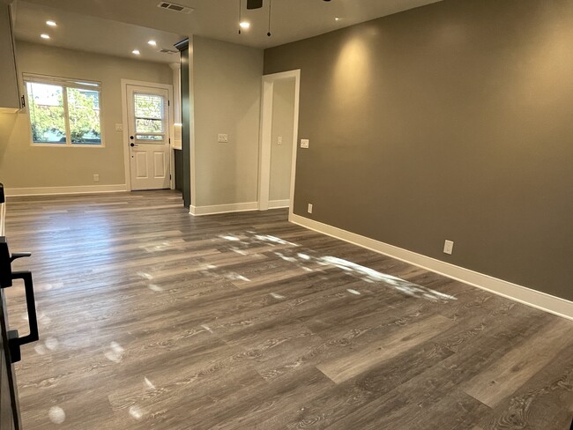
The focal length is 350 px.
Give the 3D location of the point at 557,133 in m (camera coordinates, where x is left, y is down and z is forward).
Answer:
(-2.10, -0.63, 2.71)

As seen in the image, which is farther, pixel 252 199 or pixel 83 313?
pixel 252 199

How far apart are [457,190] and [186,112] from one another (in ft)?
13.5

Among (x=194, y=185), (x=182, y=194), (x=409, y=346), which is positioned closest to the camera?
(x=409, y=346)

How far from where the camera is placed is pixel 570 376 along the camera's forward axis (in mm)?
2053

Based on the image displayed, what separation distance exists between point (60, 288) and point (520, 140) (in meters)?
3.99

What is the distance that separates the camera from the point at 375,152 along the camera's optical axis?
4121 mm

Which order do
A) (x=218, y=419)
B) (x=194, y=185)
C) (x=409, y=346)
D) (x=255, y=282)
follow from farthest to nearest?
(x=194, y=185), (x=255, y=282), (x=409, y=346), (x=218, y=419)

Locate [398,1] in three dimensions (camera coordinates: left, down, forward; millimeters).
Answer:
(-1090, -2089, 3420)

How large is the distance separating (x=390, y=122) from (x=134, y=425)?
3591 millimetres

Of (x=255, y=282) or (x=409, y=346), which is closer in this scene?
(x=409, y=346)

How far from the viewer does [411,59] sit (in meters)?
3.66

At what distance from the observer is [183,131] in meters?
5.71

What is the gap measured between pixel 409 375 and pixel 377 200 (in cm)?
246

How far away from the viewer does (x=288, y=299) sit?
2.88 metres

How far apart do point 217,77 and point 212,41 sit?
51 centimetres

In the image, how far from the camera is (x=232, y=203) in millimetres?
6004

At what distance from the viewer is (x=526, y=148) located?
9.45 ft

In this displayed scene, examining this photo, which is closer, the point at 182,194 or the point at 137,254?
the point at 137,254

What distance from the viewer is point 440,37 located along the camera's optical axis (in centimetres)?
340

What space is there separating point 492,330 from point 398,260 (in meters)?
1.47

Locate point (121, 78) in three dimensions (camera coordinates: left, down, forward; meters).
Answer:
(3.33, -2.74, 7.04)

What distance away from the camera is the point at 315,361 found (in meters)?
2.09
